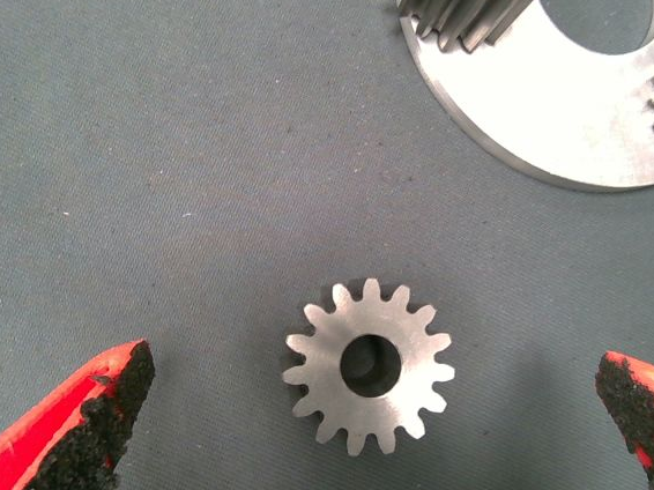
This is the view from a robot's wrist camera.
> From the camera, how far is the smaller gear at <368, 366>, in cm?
It's roughly 13.0 centimeters from the lens.
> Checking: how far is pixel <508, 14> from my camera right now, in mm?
Pixel <508, 14> sits about 126 millimeters away.
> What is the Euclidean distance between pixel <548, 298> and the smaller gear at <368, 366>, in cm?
Looks like 6.3 centimeters.
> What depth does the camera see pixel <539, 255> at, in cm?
14.3 centimeters or so.
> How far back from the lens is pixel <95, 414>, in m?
Looks like 0.075 meters.
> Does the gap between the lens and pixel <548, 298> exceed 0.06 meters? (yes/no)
yes
